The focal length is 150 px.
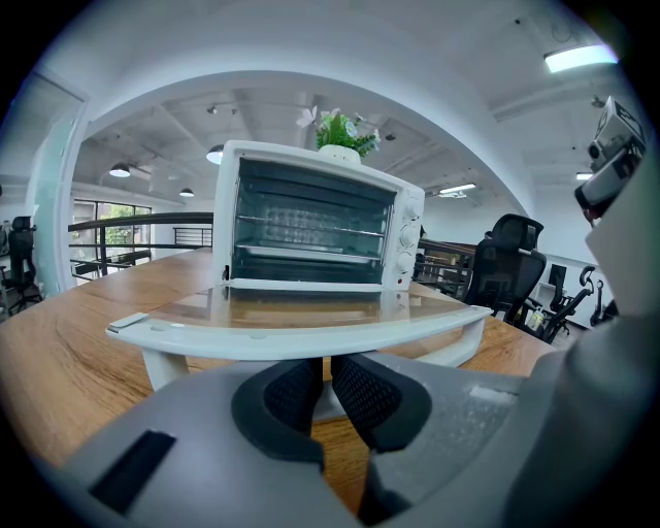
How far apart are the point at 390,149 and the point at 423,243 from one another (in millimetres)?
3603

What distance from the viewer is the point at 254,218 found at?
10.07 inches

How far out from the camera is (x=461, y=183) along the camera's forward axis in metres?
3.65

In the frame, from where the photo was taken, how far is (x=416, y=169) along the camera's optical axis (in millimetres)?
3914

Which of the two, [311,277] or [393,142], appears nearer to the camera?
[311,277]

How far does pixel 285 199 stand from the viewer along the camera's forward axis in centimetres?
26.8

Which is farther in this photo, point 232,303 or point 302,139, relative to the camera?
point 302,139

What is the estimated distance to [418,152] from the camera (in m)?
3.17

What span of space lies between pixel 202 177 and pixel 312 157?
19.114ft

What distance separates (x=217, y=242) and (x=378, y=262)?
321 mm

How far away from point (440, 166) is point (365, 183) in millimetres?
5096

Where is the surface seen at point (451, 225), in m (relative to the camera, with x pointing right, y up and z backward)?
(4.272, 1.383, -4.582)

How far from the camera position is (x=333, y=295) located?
24.9 cm

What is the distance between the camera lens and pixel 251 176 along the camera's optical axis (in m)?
0.24

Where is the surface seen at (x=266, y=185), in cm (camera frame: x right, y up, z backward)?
(-11.4, 14.3, -25.2)

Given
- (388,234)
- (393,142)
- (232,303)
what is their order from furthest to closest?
(393,142)
(388,234)
(232,303)

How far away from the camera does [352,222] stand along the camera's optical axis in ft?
1.04
